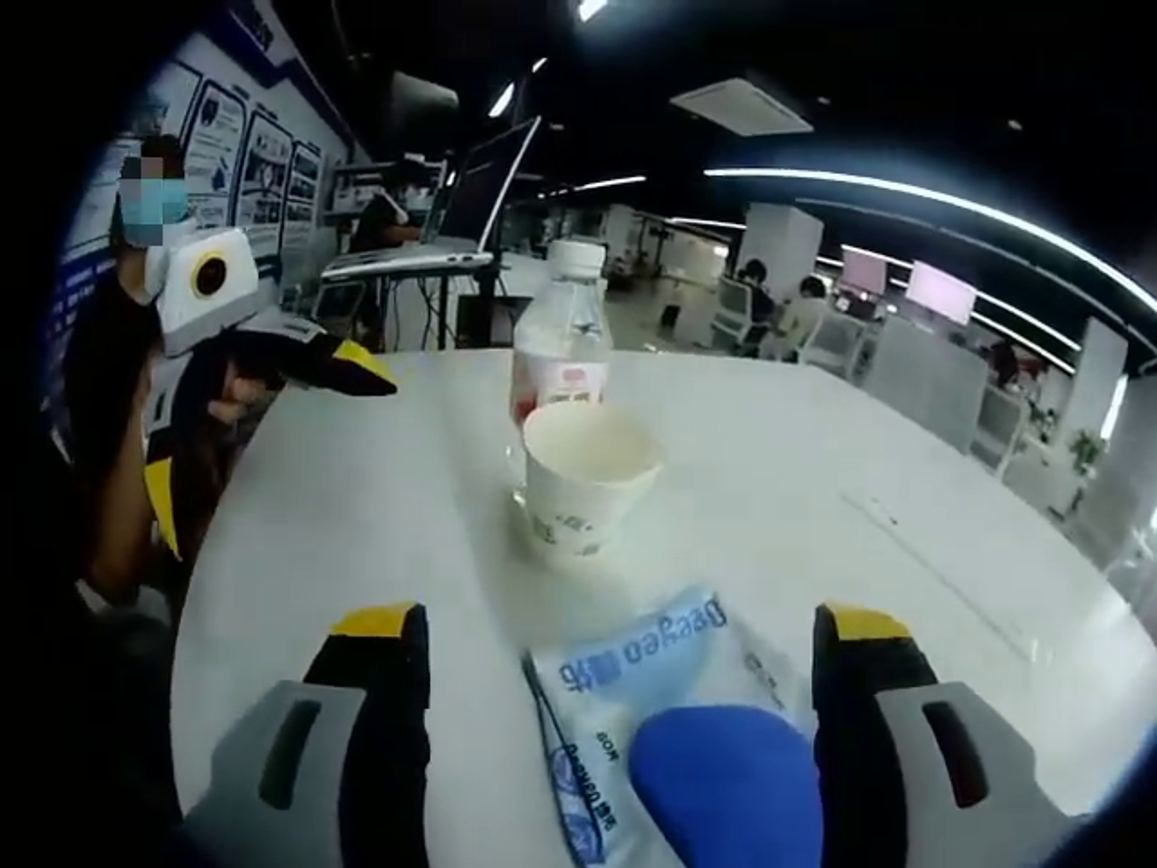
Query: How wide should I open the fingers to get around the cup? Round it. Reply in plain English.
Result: Edge to edge, the cup spans 6 cm.
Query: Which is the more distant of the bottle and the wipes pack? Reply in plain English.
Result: Between the bottle and the wipes pack, the greater distance from the camera belongs to the bottle.
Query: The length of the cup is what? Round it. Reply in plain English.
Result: Measured end to end, the cup is approximately 9 cm.
